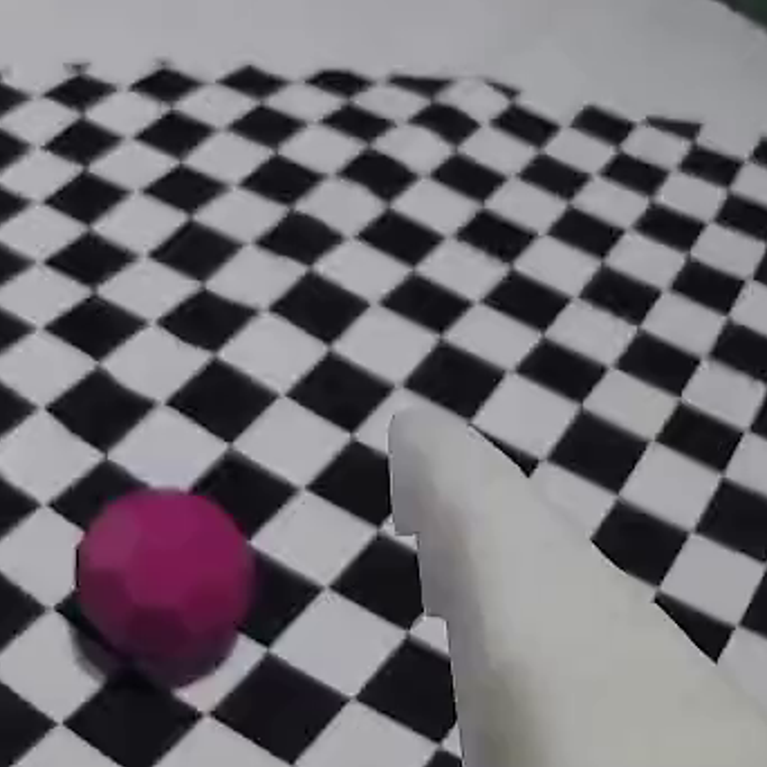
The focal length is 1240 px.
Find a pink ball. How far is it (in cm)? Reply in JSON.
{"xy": [164, 577], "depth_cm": 21.1}
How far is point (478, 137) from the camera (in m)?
0.384
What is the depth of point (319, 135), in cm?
37.9
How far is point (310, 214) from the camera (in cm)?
34.6
